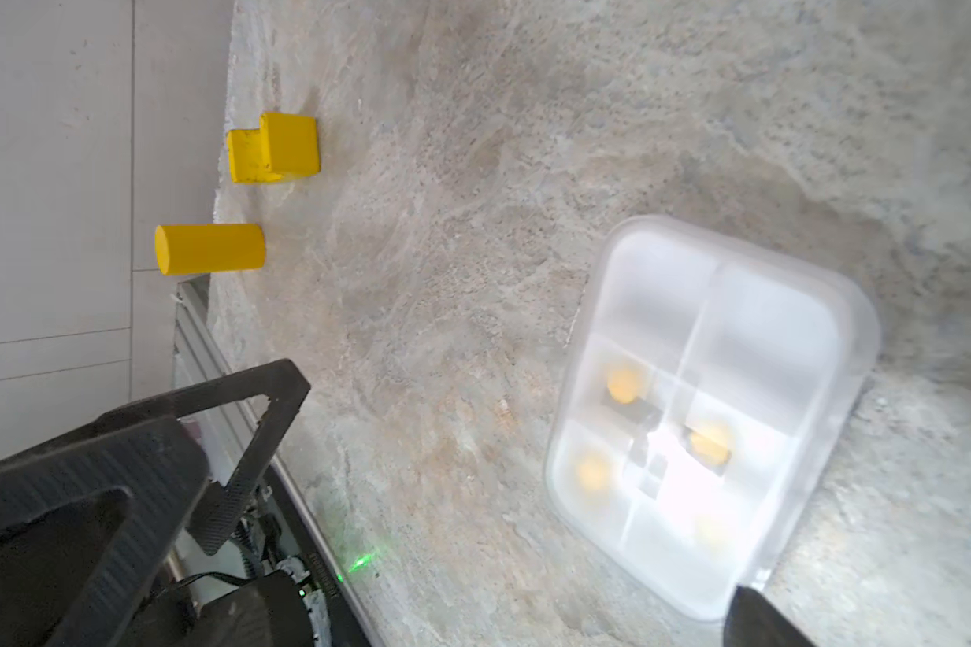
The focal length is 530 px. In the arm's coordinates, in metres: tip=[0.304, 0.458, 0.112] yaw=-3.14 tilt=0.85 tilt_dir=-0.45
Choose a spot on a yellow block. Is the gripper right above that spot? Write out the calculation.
Yellow block: at (272, 149)
Where the gripper would land: (710, 464)
Error right in the image ≈ -0.236 m
Error up in the image ≈ 0.106 m
Image right, in the arm's axes = (cos(yaw), sin(yaw)) = (cos(-3.14), sin(-3.14)) = (-1.000, -0.002)
Image up, in the arm's axes = (-sin(yaw), cos(yaw)) = (0.002, -1.000)
Move = error right × image right + error up × image up = -0.236 × (-1.000, -0.002) + 0.106 × (0.002, -1.000) = (0.236, -0.106) m
Goal = tip + move = (0.304, 0.458) + (0.236, -0.106) = (0.540, 0.352) m
Length of the move = √(0.236² + (-0.106)²) = 0.259 m
Lined up (within 0.02 m)? 0.259 ≥ 0.02, so no
